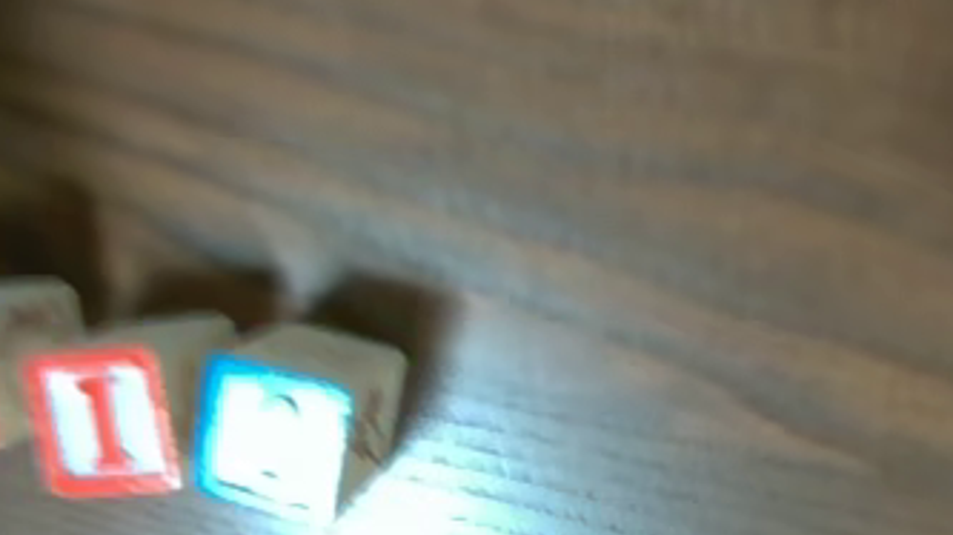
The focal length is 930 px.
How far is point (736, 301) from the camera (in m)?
0.192
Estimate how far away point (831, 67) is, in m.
0.181
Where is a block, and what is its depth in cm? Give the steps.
Location: (115, 384)
Edge pixels: (125, 323), (149, 493)
Size in pixels = sqrt((149 - 125)^2 + (493 - 323)^2) = 172 px
Physical size: about 3.4 cm
Depth = focal length * physical size / size in pixels = 930 * 3.4 / 172 = 18.4 cm
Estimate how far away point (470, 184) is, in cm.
19.5
